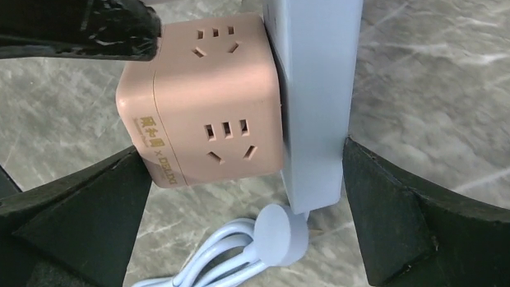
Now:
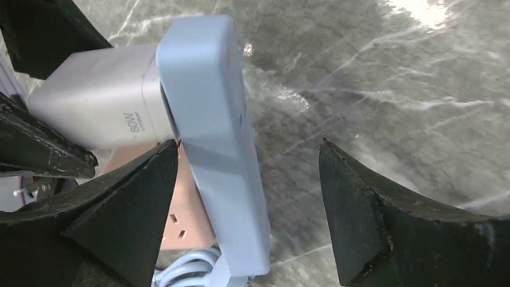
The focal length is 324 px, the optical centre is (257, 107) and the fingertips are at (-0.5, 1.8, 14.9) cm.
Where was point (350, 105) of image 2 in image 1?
[396, 62]
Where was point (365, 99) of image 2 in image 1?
[415, 55]
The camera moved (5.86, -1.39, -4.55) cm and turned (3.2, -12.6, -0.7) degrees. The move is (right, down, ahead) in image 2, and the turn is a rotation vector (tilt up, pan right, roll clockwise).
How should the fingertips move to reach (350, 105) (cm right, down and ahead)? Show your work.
Match in image 1: (396, 62)
Lens distortion: small
Without the rotation = (396, 62) rotated by (-3.2, 12.6, 0.7) degrees = (490, 78)
Disparity in x = 490 - 350 = 140 px
Pixels from centre = 490 - 257 = 233 px
Depth = (focal length * move right - pixels from centre * move ahead) / disparity = (324 * 5.86 - 233 * (-4.55)) / 140 = (1898.64 - (-1060.15)) / 140 = 2958.79 / 140 = 21.1 cm
Right of the camera = (x - centre x) * depth / focal length = (350 - 257) * 21.1 / 324 = 6.1 cm
Down from the camera = (y - centre y) * depth / focal length = (105 - 107) * 21.1 / 324 = -0.1 cm
From the fingertips = (right, down, depth) - fingertips = (6.1, -0.1, 21.1) - (-0.5, 1.8, 14.9) = (6.6, -1.9, 6.2) cm
Between the fingers? no
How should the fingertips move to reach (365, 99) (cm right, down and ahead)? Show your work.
Match in image 1: (415, 55)
Lens distortion: small
Without the rotation = (415, 55) rotated by (-3.2, 12.6, 0.7) degrees = (514, 70)
Disparity in x = 514 - 365 = 149 px
Pixels from centre = 514 - 257 = 257 px
Depth = (focal length * move right - pixels from centre * move ahead) / disparity = (324 * 5.86 - 257 * (-4.55)) / 149 = (1898.64 - (-1169.35)) / 149 = 3067.99 / 149 = 20.6 cm
Right of the camera = (x - centre x) * depth / focal length = (365 - 257) * 20.6 / 324 = 6.9 cm
Down from the camera = (y - centre y) * depth / focal length = (99 - 107) * 20.6 / 324 = -0.5 cm
From the fingertips = (right, down, depth) - fingertips = (6.9, -0.5, 20.6) - (-0.5, 1.8, 14.9) = (7.4, -2.3, 5.7) cm
Between the fingers? no
